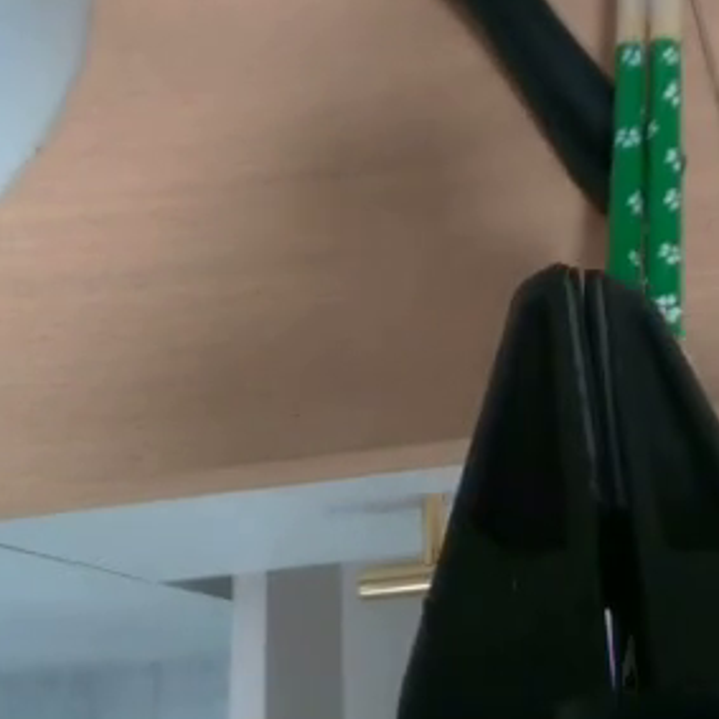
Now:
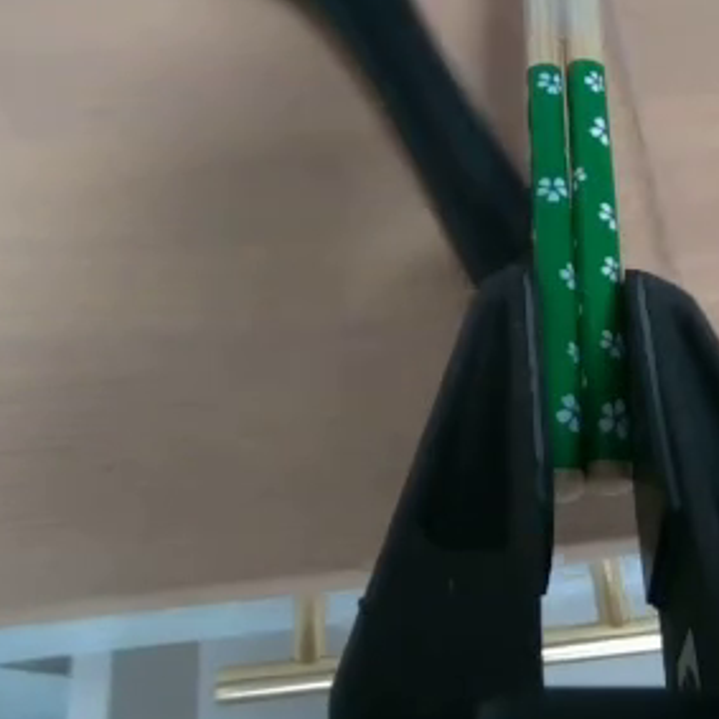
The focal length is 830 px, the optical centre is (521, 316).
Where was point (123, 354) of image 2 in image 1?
[272, 268]
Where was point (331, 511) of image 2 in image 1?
[448, 389]
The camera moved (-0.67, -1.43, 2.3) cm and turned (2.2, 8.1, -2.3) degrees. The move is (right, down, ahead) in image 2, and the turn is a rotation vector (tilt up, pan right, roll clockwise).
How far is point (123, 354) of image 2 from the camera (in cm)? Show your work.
Same point in image 1: (272, 268)
Lens distortion: small
Without the rotation = (272, 268) rotated by (-2.2, -8.1, 2.3) degrees = (140, 285)
Disparity in y = 285 - 354 = -69 px
Pixels from centre = 285 - 316 = -31 px
Depth = (focal length * move down - pixels from centre * move ahead) / disparity = (830 * (-1.43) - (-31) * 2.3) / (-69) = (-1186.9 - (-71.3)) / (-69) = -1115.6 / (-69) = 16.2 cm
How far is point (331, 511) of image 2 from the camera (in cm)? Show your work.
Same point in image 1: (448, 389)
Lens distortion: small
Without the rotation = (448, 389) rotated by (-2.2, -8.1, 2.3) degrees = (323, 418)
Disparity in y = 418 - 511 = -93 px
Pixels from centre = 418 - 316 = 102 px
Depth = (focal length * move down - pixels from centre * move ahead) / disparity = (830 * (-1.43) - 102 * 2.3) / (-93) = (-1186.9 - 234.6) / (-93) = -1421.5 / (-93) = 15.3 cm
